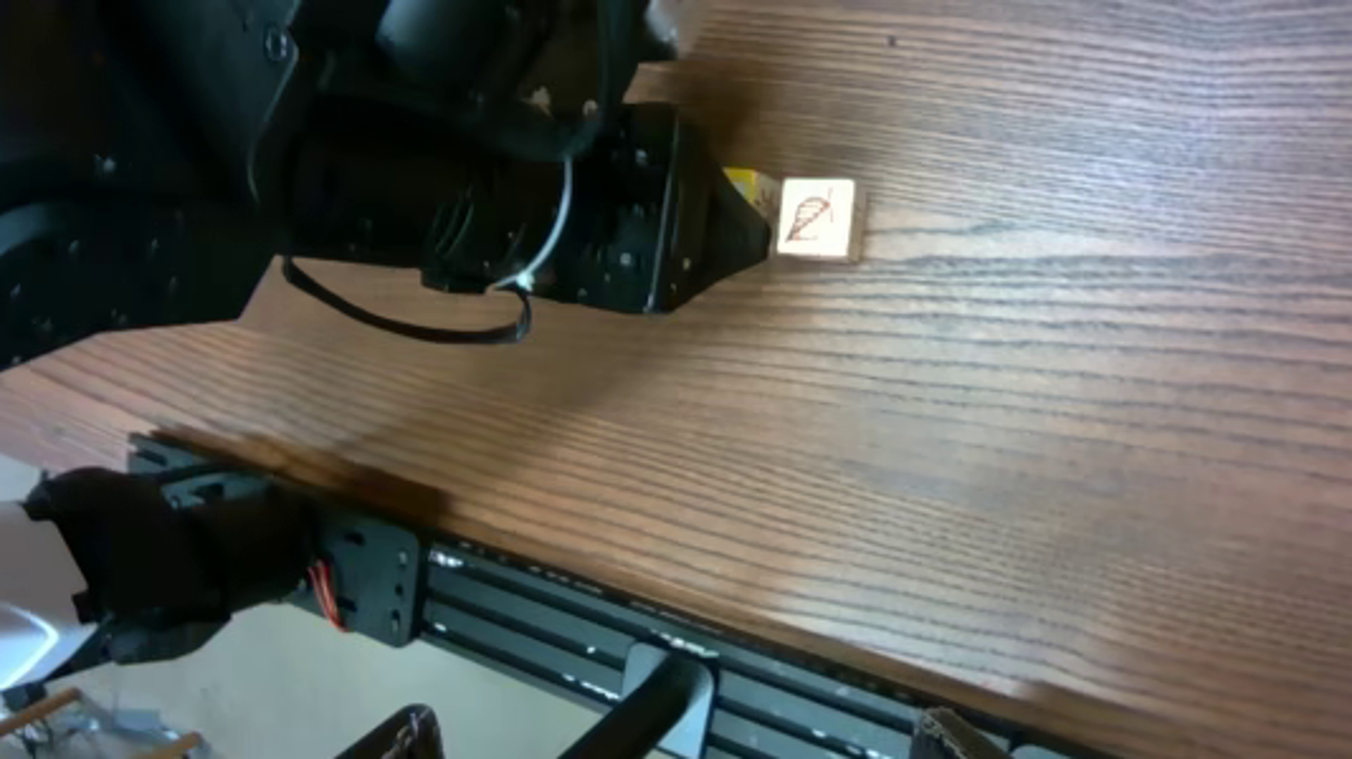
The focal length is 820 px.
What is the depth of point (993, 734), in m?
0.330
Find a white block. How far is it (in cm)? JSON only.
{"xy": [821, 201], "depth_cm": 33.2}
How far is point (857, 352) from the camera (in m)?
0.364
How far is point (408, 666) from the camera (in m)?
1.538
